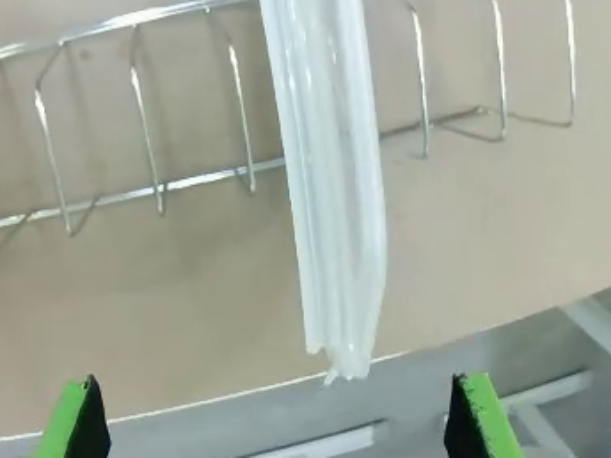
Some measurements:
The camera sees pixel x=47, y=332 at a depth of 35.4cm.
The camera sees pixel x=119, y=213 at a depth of 33.9cm.
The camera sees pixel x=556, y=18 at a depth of 35.9cm.
